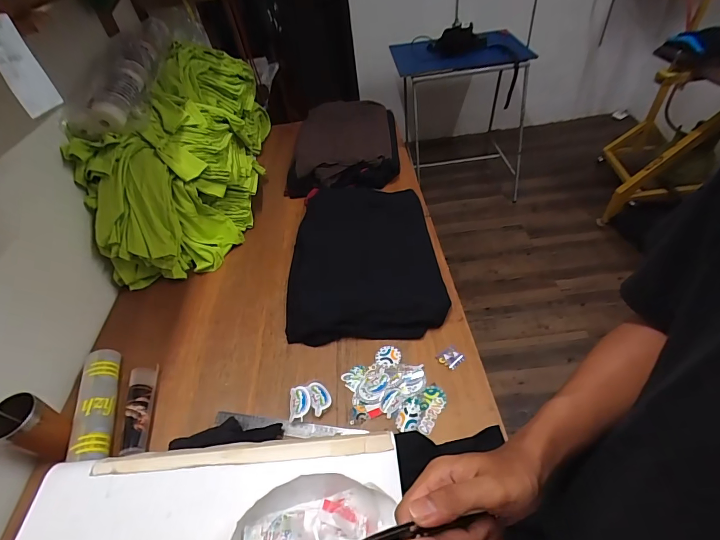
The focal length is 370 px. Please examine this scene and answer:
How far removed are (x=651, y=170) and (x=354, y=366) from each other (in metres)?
2.161

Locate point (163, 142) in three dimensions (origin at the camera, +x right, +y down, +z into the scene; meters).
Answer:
(-0.493, -0.320, 0.930)

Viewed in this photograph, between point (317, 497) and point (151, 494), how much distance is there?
8.97 inches

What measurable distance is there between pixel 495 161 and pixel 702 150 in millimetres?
1104

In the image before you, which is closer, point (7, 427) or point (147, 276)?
point (7, 427)

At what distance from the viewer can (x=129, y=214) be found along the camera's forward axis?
0.917 meters

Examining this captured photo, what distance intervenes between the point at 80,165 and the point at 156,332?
1.468 ft

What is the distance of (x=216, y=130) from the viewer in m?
1.036

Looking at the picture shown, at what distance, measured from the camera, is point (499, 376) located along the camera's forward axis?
1.584 m

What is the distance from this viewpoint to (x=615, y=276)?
1926 mm

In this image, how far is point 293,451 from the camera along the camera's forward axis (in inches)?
20.67

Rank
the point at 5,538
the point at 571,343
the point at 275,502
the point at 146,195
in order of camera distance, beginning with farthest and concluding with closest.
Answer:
the point at 571,343
the point at 146,195
the point at 5,538
the point at 275,502

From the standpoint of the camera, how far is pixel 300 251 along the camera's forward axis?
1.028 metres

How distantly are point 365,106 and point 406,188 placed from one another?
0.443 meters

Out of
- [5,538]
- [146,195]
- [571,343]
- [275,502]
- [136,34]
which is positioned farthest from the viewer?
[571,343]

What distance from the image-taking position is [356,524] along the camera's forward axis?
1.481ft

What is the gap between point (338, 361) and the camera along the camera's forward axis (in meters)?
0.805

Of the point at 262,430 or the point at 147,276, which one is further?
the point at 147,276

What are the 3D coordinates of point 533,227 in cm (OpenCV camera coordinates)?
(106.8, -25.9, 227.7)

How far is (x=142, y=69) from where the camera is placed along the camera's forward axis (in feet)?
3.429

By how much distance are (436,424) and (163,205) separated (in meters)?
0.810

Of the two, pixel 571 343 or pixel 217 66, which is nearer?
pixel 217 66

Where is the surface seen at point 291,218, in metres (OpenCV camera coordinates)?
(-0.215, -0.161, 1.165)
